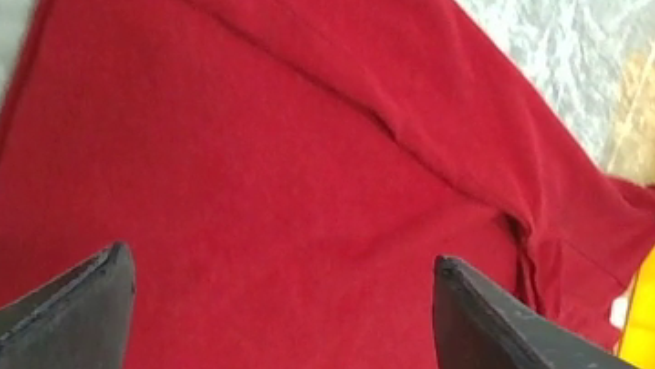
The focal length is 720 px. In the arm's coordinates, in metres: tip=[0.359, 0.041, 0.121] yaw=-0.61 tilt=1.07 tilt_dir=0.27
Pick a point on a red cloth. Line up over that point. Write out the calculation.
Red cloth: at (252, 97)
Spot straight below the gripper: (24, 205)
Offset right in the picture ≈ 0.097 m
Offset up in the picture ≈ 0.032 m
Picture right, in the arm's axes = (cos(yaw), sin(yaw)) = (cos(-0.61), sin(-0.61)) = (0.820, -0.573)
Picture up, in the arm's axes = (-sin(yaw), cos(yaw)) = (0.573, 0.820)
Move = offset right * picture right + offset up * picture up = 0.097 * (0.820, -0.573) + 0.032 * (0.573, 0.820) = (0.098, -0.029) m
Target = tip + move = (0.359, 0.041) + (0.098, -0.029) = (0.457, 0.012) m
Distance to move = sqrt(0.098^2 + (-0.029)^2) = 0.102 m
Lined up already (within 0.02 m)? 0.102 >= 0.02, so no
